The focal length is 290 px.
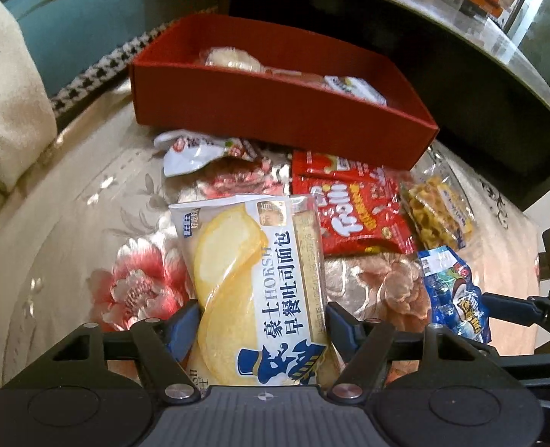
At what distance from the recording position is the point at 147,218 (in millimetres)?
209

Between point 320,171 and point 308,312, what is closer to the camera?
point 308,312

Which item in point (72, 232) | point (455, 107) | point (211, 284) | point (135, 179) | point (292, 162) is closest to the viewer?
point (211, 284)

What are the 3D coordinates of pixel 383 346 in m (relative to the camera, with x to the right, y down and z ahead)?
(0.035, 0.039, 0.080)

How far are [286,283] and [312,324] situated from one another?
25 millimetres

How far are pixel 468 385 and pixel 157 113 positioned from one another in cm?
27.2

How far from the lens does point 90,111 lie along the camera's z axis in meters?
0.24

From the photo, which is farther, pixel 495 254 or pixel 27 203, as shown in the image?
pixel 495 254

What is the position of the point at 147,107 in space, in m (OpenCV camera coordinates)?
(-0.112, -0.105, 0.220)

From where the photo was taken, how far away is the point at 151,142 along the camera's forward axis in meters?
0.25

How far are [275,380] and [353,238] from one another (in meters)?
0.13

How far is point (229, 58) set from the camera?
260 mm

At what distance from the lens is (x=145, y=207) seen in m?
0.21

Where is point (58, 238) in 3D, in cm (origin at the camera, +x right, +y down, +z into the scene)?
(-18.2, 1.0, 19.0)

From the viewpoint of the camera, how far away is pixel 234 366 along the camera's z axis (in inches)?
4.80

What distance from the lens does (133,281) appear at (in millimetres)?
185

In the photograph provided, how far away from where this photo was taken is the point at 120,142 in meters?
0.24

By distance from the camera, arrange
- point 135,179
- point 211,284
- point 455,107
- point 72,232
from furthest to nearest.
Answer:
1. point 455,107
2. point 135,179
3. point 72,232
4. point 211,284

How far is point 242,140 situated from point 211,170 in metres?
0.04

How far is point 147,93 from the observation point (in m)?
0.21

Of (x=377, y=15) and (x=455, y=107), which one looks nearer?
(x=377, y=15)

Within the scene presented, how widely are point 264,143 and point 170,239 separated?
5.09 inches

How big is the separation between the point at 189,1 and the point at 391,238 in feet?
1.26
